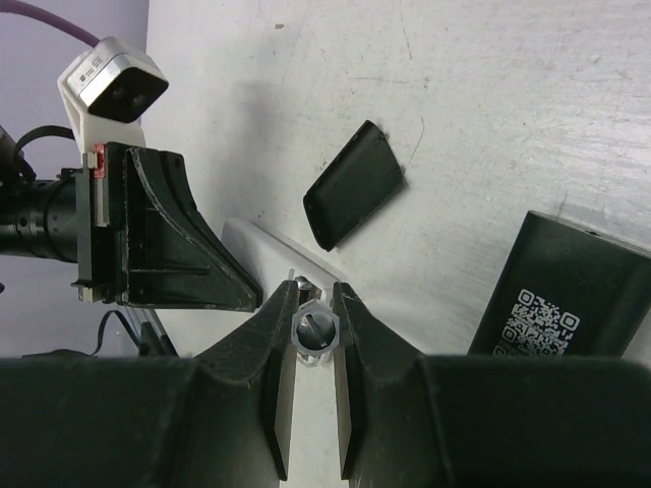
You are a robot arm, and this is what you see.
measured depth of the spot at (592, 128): 0.121 m
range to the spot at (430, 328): 0.172 m
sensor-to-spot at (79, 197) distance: 0.238 m
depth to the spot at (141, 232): 0.254 m
